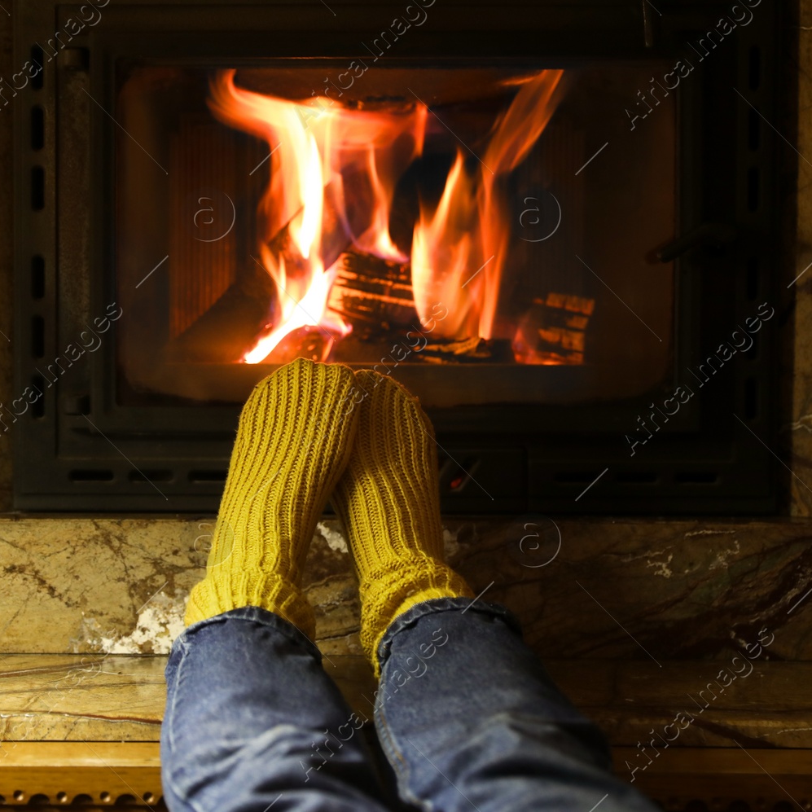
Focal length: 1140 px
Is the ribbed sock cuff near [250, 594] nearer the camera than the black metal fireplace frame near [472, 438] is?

Yes.

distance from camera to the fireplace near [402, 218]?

Roughly 107.4 centimetres.

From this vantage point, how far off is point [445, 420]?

Roughly 106.9 centimetres.

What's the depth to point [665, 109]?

Roughly 106.1 centimetres.

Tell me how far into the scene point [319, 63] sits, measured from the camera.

Roughly 105.4 centimetres.

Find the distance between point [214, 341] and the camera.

Roughly 107.7 centimetres.

